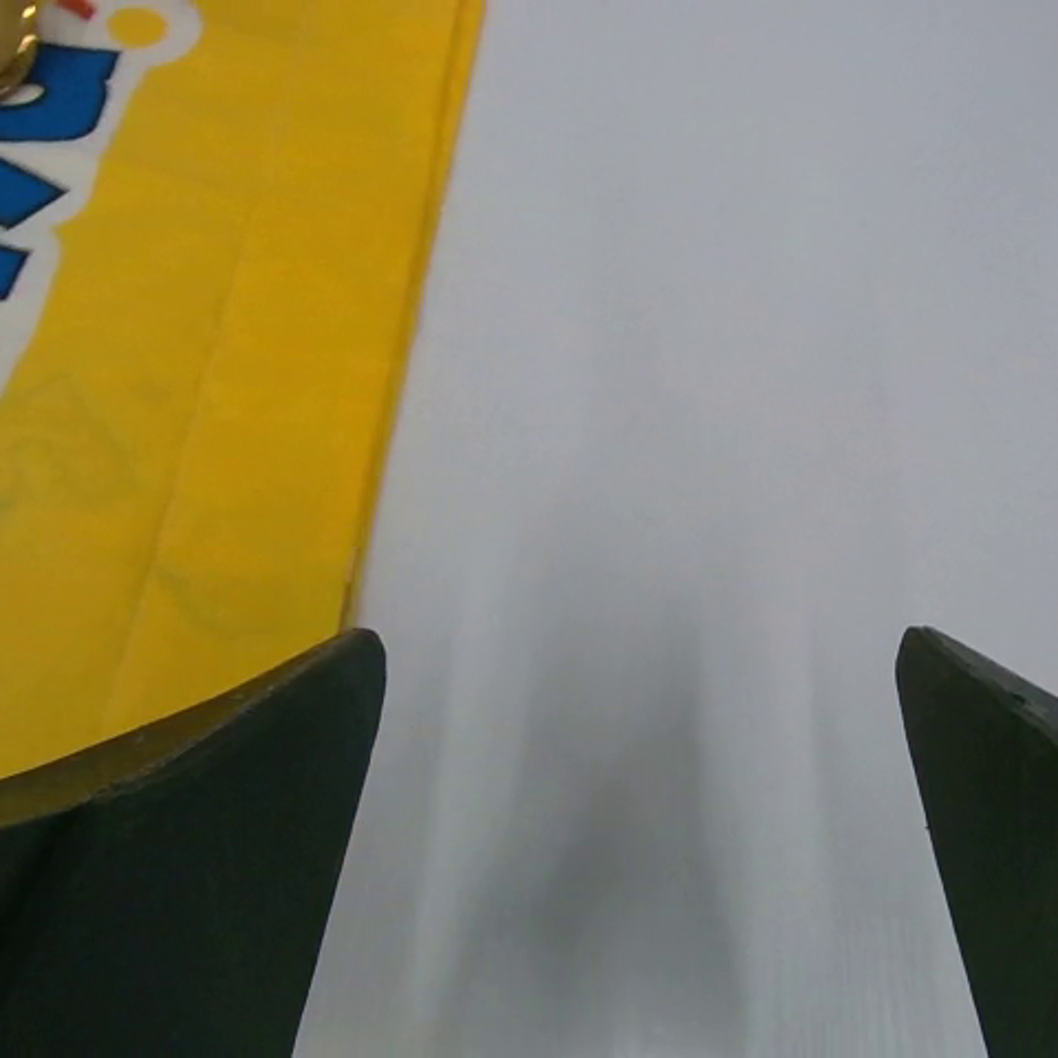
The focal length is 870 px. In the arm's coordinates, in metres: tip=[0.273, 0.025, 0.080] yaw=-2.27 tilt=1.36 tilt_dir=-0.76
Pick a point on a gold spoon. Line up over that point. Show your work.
Gold spoon: pixel (3, 34)
Where the gripper would land: (573, 745)
Offset right in the picture ≈ -0.166 m
Offset up in the picture ≈ 0.176 m
Picture right, in the arm's axes = (cos(yaw), sin(yaw)) = (cos(-2.27), sin(-2.27)) = (-0.644, -0.765)
Picture up, in the arm's axes = (-sin(yaw), cos(yaw)) = (0.765, -0.644)
Move = offset right * picture right + offset up * picture up = -0.166 * (-0.644, -0.765) + 0.176 * (0.765, -0.644) = (0.242, 0.014) m
Goal = tip + move = (0.273, 0.025) + (0.242, 0.014) = (0.515, 0.039) m
Length of the move = sqrt(0.242^2 + 0.014^2) = 0.242 m
Lined up before moving (within 0.02 m)? 0.242 >= 0.02, so no
